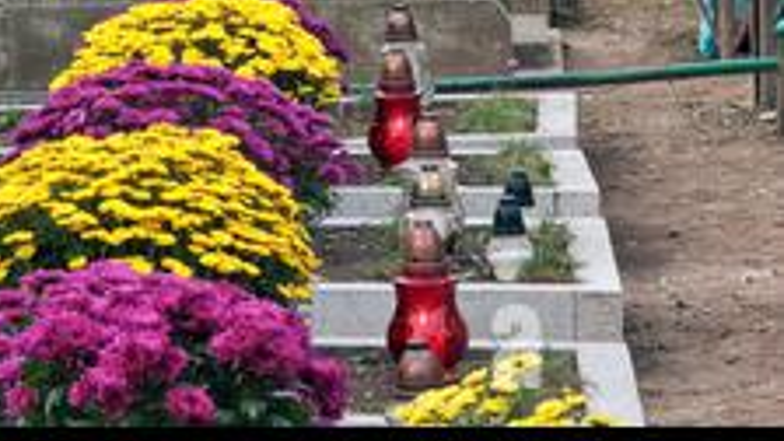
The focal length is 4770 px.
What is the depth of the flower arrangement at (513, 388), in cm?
864.1
